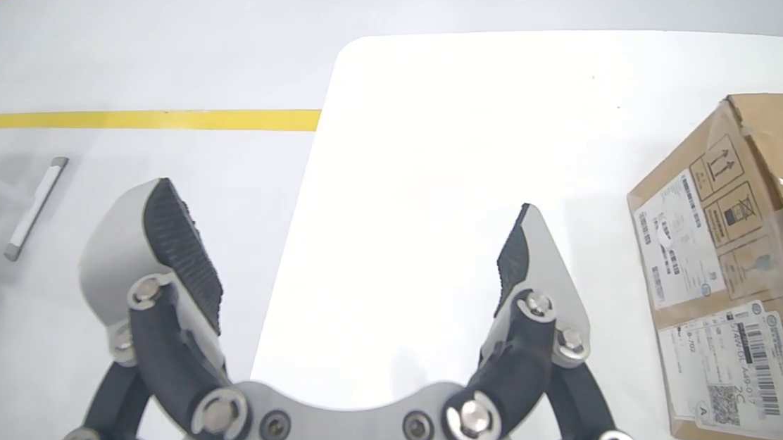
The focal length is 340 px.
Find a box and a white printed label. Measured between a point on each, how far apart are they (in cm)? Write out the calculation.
Box: pixel (686, 209), depth ≈ 26.2 cm
White printed label: pixel (683, 271), depth ≈ 26.4 cm
Gap across the image ≈ 5.2 cm
Depth gap = 26.4 − 26.2 = 0.2 cm
Distance = √(gap across the image² + depth gap²) = √(5.2² + 0.2²) = 5.2 cm
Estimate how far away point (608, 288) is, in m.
0.326
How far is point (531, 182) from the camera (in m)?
0.391
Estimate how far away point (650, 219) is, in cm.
31.3
